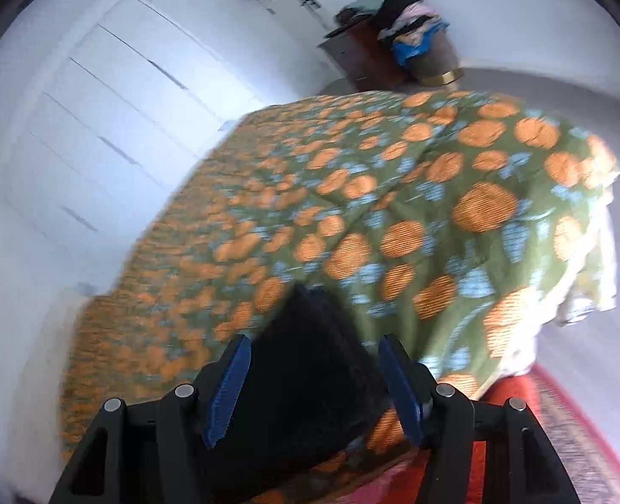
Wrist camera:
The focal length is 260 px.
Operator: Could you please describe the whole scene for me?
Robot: A gripper with dark fingers and blue inner pads is positioned around a black item, over a green cloth covered in orange rounded shapes and light blue details. There is a pale panelled surface to the left and a pile of mixed items in the background near the top. Something red and part of a patterned floor covering can be seen at the lower right.
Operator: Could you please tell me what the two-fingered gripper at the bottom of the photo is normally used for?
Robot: Grasping and holding objects
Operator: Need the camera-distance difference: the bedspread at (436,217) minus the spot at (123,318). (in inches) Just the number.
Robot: -27.9
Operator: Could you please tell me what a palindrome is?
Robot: A palindrome is a word or phrase that reads the same forwards and backwards, such as "level".
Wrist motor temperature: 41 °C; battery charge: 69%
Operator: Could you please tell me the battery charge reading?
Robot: 69%
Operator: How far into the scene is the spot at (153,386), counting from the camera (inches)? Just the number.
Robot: 15.0
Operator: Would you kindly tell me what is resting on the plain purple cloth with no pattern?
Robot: The cloth is actually patterned, with orange rounded shapes on a green background, and a black item is resting on it.
